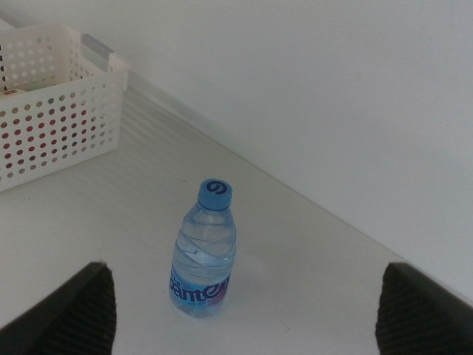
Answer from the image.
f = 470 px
(1) Jaw opening for the bottle seen at <202, 256>? Tell me briefly.
Solution: 0.062 meters or so.
